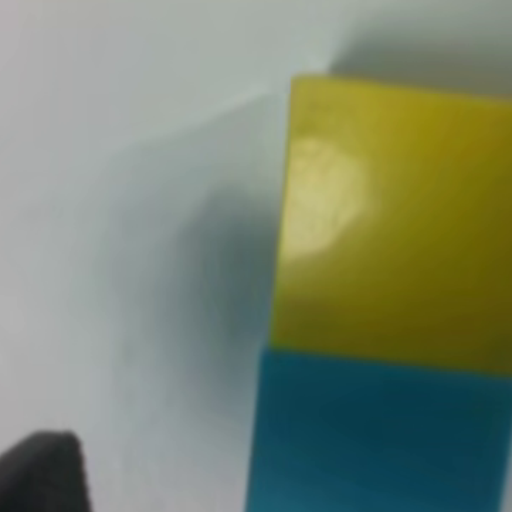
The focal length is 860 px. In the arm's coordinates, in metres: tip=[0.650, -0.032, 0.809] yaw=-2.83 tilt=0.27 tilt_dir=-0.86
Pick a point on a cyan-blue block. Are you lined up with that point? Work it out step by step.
Cyan-blue block: pixel (379, 458)
Going straight down, the gripper lands at: (404, 448)
Error right in the picture: about -0.005 m
Error up in the picture: about -0.002 m
Picture right, in the arm's axes = (cos(yaw), sin(yaw)) = (cos(-2.83), sin(-2.83)) = (-0.952, -0.307)
Picture up, in the arm's axes = (-sin(yaw), cos(yaw)) = (0.307, -0.952)
Move = error right * picture right + error up * picture up = -0.005 * (-0.952, -0.307) + (-0.002) * (0.307, -0.952) = (0.004, 0.003) m
Goal = tip + move = (0.650, -0.032) + (0.004, 0.003) = (0.654, -0.029) m
Length of the move = sqrt(0.004^2 + 0.003^2) = 0.005 m
Lined up (within 0.02 m)? 0.005 < 0.02, so yes
